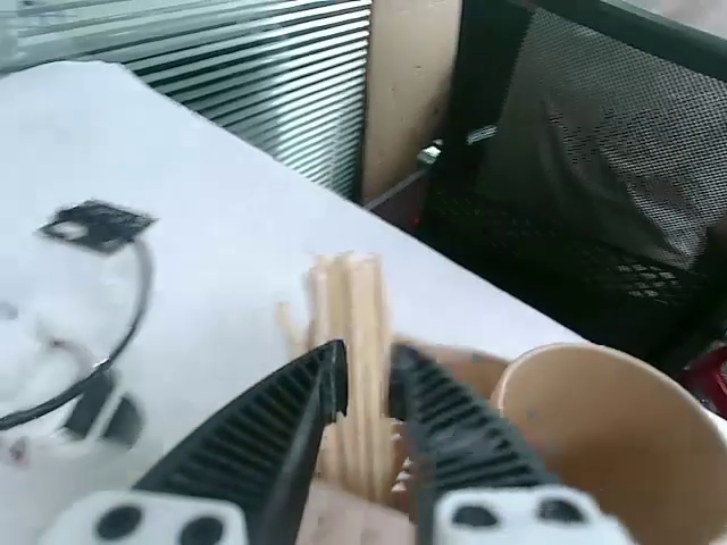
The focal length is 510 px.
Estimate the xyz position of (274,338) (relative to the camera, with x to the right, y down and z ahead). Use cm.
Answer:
(-6.2, 5.6, 38.7)

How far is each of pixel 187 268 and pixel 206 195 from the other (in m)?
0.10

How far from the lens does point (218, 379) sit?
35.7 cm

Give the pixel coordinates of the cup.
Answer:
[615, 433]

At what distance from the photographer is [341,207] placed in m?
0.50

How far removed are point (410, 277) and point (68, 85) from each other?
447 millimetres

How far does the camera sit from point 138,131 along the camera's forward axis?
542mm

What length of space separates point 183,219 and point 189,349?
0.14 metres

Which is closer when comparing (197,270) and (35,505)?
(35,505)

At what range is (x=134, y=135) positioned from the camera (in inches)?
21.05

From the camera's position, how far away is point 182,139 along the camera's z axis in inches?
21.42

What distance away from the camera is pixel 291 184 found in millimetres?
518

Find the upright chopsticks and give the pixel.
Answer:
(352,308)

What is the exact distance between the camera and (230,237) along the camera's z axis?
1.486 ft

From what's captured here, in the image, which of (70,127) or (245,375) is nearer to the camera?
(245,375)

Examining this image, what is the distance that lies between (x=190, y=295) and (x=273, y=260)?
0.07 m

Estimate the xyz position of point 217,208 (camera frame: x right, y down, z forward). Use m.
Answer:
(-0.129, -0.052, 0.477)

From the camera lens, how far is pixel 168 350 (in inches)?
14.46
